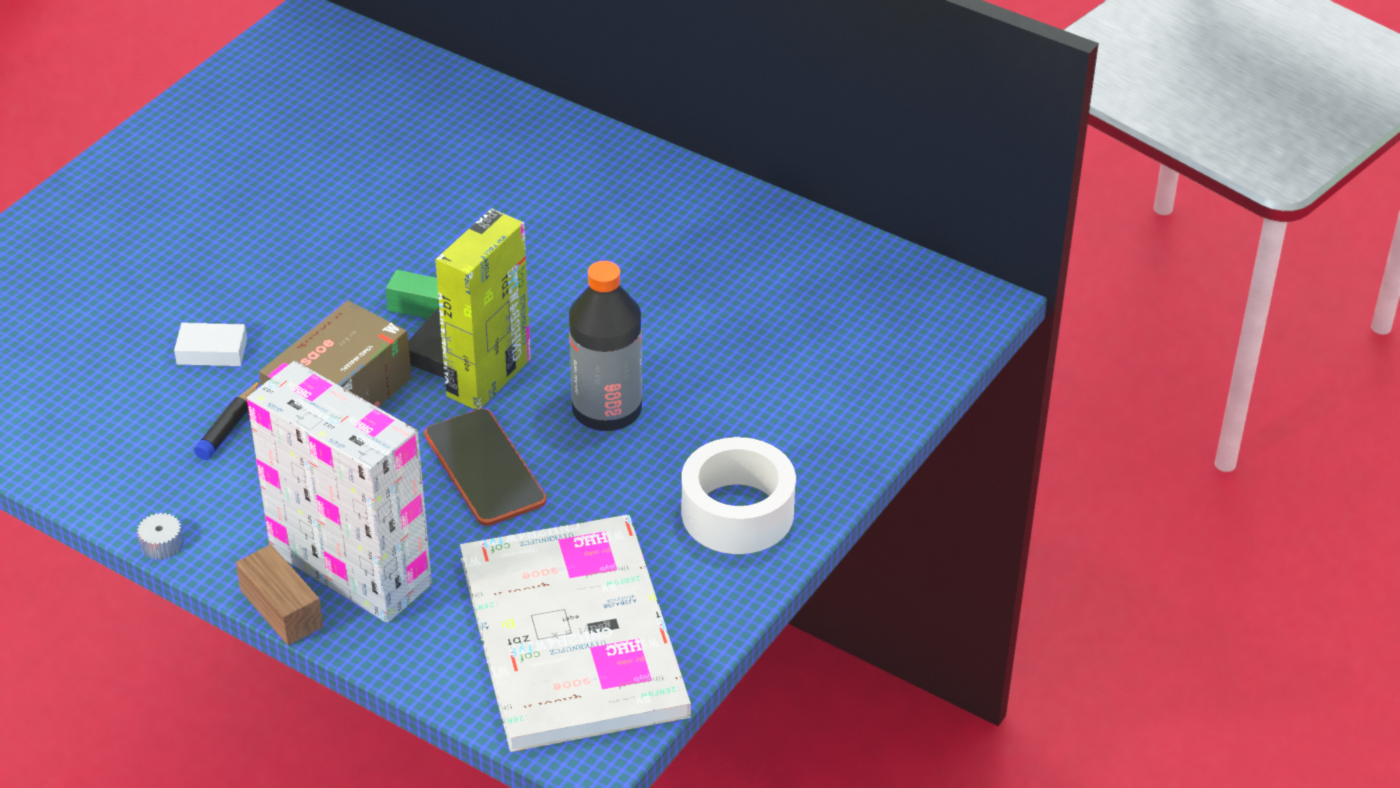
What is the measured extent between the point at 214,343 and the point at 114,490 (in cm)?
20.1

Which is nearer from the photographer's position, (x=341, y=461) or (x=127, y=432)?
(x=341, y=461)

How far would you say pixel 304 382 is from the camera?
7.630ft

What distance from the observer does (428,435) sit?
255.2 centimetres

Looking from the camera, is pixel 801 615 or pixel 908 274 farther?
pixel 801 615

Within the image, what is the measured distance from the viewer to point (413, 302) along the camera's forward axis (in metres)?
2.68

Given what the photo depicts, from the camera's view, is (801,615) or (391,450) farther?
(801,615)

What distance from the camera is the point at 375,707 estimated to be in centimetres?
233.9

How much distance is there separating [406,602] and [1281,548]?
143.8cm

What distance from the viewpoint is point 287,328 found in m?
2.67

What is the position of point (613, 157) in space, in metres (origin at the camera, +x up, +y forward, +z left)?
(0.260, 2.882, 0.095)

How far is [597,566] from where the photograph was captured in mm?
2413

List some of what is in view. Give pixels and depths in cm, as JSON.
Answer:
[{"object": "block", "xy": [279, 594], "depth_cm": 235.8}, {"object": "box", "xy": [484, 308], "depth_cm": 251.8}]

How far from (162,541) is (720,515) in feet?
1.70

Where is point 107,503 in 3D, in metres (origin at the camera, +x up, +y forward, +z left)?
(-0.104, 2.493, 0.563)

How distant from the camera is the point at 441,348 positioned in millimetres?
2623

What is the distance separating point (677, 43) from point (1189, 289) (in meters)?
1.24

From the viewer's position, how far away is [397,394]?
2606mm
